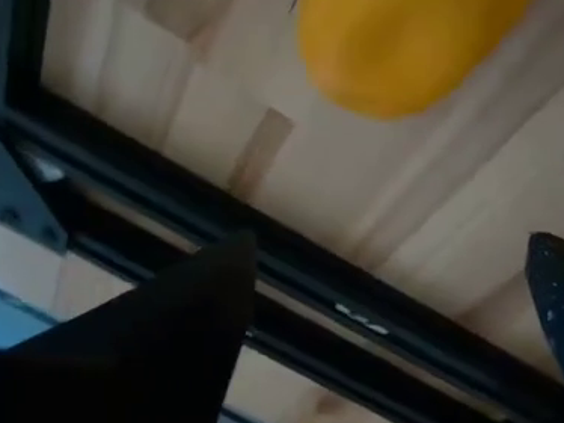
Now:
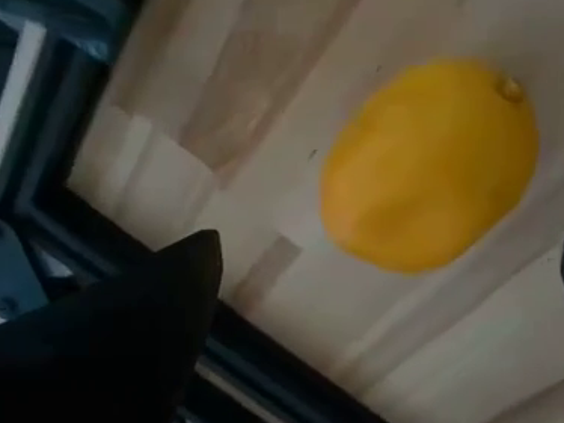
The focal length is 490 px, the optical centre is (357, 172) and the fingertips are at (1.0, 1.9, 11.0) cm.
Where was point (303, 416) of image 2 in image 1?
[317, 293]
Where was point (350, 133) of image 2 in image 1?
out of view
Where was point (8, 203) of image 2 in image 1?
out of view
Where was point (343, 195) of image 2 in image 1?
[319, 20]
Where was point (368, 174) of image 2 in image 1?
out of view
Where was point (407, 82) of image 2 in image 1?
out of view
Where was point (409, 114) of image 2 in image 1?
out of view
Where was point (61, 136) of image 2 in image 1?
[17, 18]
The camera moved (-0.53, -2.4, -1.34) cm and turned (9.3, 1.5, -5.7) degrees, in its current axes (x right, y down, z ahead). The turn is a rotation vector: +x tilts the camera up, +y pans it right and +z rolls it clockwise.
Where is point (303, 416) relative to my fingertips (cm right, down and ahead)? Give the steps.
Same point in image 1: (317, 293)
Lens distortion: small
With the camera's turn undone = (317, 293) rotated by (-9.3, -1.5, 5.7) degrees = (285, 376)
Disparity in y = 376 - 416 = -40 px
Pixels from centre = 376 - 172 = 204 px
Depth = (focal length * move down - pixels from centre * move ahead) / disparity = (490 * (-2.4) - 204 * (-1.34)) / (-40) = (-1176 - (-273.36)) / (-40) = -902.64 / (-40) = 22.6 cm
Right of the camera = (x - centre x) * depth / focal length = (303 - 357) * 22.6 / 490 = -2.5 cm
Down from the camera = (y - centre y) * depth / focal length = (416 - 172) * 22.6 / 490 = 11.3 cm
Offset = (right, down, depth) - fingertips = (-2.5, 11.3, 22.6) - (1.0, 1.9, 11.0) = (-3.5, 9.4, 11.6) cm
If I closed now, would that point be between the fingertips? no
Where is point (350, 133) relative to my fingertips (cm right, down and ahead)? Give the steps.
Same point in image 1: out of view, so can't triangulate
Estimated depth: about 14.4 cm
Right of the camera = (x - centre x) * depth / focal length = (350 - 357) * 14.4 / 490 = -0.2 cm
Down from the camera = (y - centre y) * depth / focal length = (133 - 172) * 14.4 / 490 = -1.1 cm
Offset = (right, down, depth) - fingertips = (-0.2, -1.1, 14.4) - (1.0, 1.9, 11.0) = (-1.2, -3.0, 3.4) cm
If I closed now, would that point be between the fingertips? no
